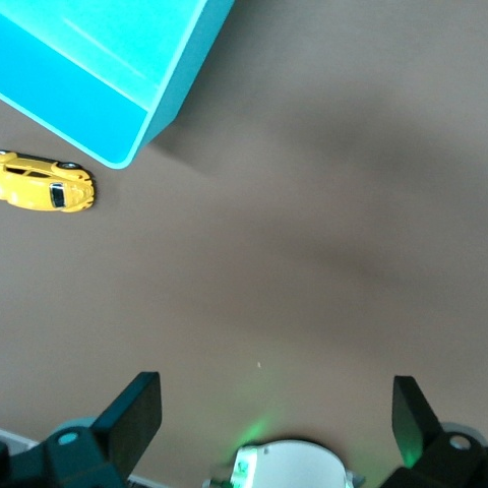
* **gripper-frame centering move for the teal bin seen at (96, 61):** 7 in to the left, 8 in up.
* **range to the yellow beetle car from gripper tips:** 13 in.
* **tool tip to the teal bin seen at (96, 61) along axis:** 7 in.
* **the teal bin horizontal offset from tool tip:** 7 in to the left.
